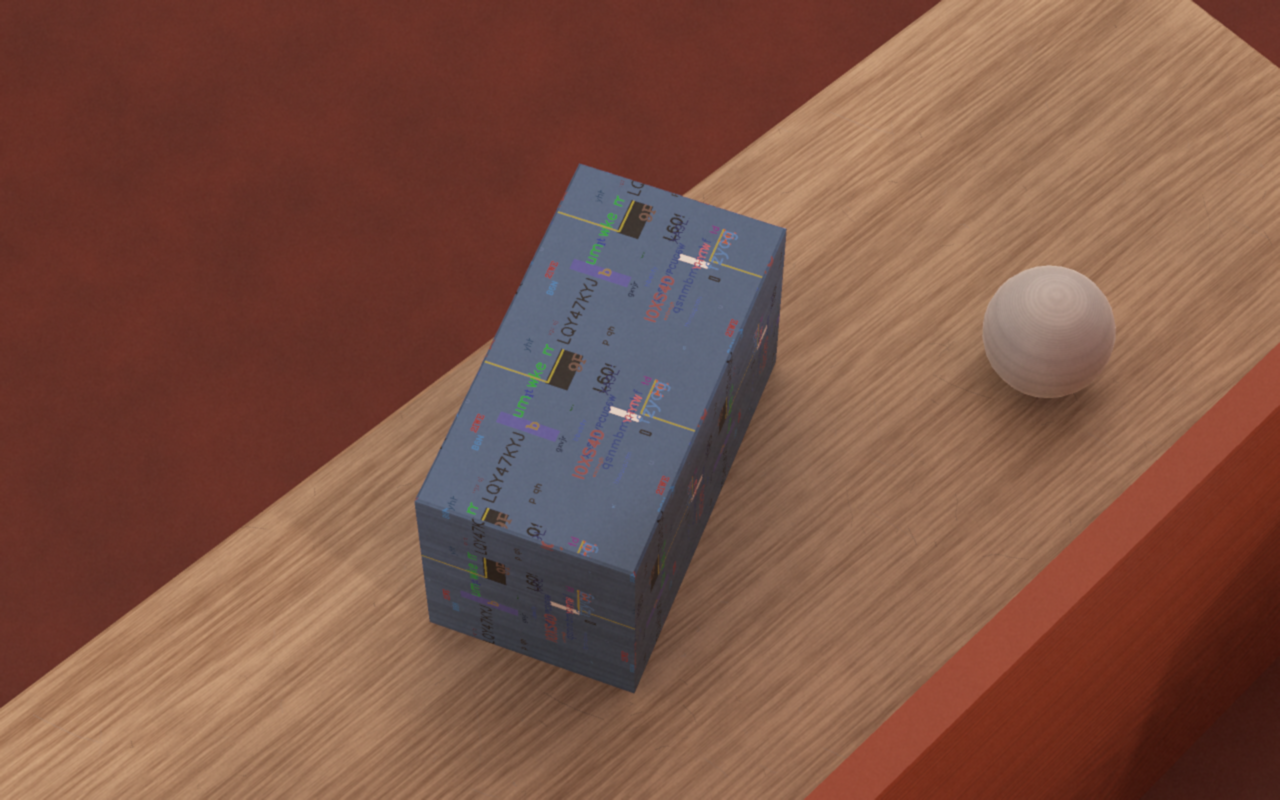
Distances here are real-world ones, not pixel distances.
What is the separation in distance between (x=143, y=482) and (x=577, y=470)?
102.9 centimetres

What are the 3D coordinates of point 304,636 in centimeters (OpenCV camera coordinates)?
(-9.7, 6.9, 84.6)

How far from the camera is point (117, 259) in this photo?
73.41 inches

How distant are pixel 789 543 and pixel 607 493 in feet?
0.31

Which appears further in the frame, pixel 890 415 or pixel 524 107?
pixel 524 107

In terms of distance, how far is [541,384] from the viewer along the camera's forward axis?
805 mm

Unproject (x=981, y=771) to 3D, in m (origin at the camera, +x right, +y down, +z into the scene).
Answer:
(0.075, 0.082, 0.640)

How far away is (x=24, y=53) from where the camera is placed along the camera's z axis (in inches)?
76.82

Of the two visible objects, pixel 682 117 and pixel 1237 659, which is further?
pixel 682 117

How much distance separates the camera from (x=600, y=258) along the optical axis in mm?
827

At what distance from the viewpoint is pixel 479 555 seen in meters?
0.80

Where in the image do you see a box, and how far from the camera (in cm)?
[602, 427], 79.8 cm

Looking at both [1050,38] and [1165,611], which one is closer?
[1165,611]

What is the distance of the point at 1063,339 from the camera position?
85.8cm

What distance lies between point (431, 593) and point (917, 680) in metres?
0.14

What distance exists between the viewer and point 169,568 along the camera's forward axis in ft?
5.74

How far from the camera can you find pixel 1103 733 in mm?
717

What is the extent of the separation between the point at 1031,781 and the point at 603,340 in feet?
0.64
